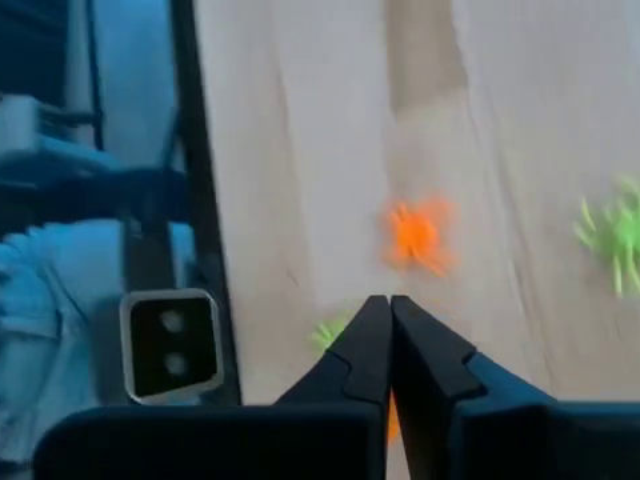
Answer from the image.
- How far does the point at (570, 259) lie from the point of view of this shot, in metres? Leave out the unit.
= 0.130
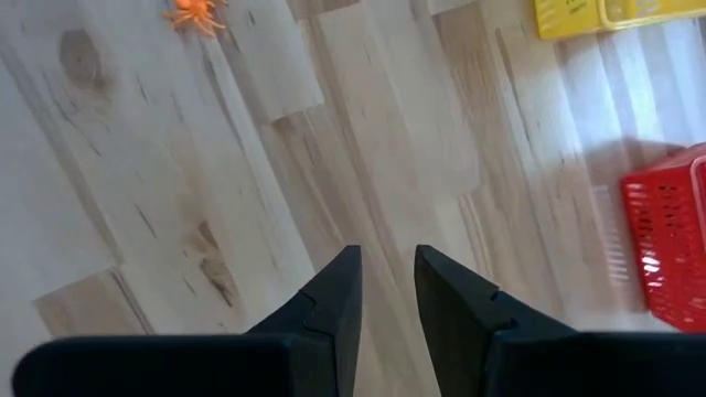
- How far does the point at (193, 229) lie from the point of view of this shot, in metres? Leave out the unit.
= 0.194
